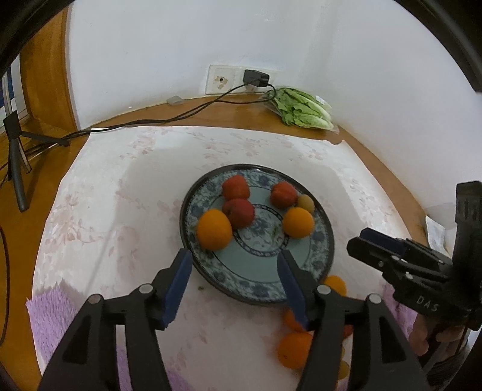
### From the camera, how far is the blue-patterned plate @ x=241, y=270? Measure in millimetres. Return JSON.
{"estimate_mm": 167}

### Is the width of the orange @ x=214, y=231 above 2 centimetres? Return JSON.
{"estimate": true}

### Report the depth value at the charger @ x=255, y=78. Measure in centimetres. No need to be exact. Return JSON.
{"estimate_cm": 42}

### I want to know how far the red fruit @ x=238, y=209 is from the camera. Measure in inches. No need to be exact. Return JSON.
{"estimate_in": 7}

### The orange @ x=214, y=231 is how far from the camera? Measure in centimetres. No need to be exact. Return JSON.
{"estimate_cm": 16}

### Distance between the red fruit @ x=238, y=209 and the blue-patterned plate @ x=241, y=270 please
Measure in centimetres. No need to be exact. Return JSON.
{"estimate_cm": 6}

